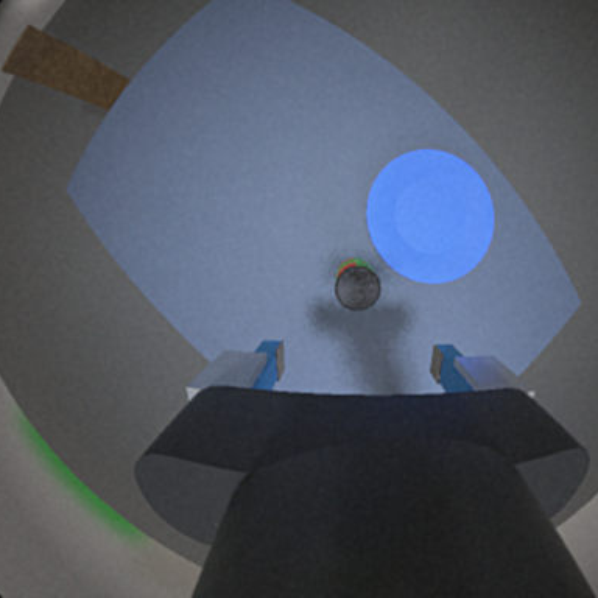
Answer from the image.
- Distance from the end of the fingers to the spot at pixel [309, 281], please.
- 14.4 inches
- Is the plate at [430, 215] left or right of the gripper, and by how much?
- Right: 5.8 inches
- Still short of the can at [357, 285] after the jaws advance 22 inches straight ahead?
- No
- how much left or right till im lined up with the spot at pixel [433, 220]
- Right: 6.1 inches
